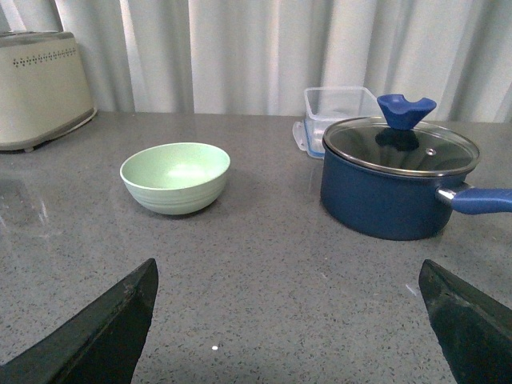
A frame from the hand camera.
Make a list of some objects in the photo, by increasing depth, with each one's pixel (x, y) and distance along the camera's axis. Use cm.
1. blue pot: [379, 201], 33.2 cm
2. light green bowl: [180, 178], 45.3 cm
3. beige toaster: [45, 94], 58.0 cm
4. clear plastic container: [326, 106], 73.0 cm

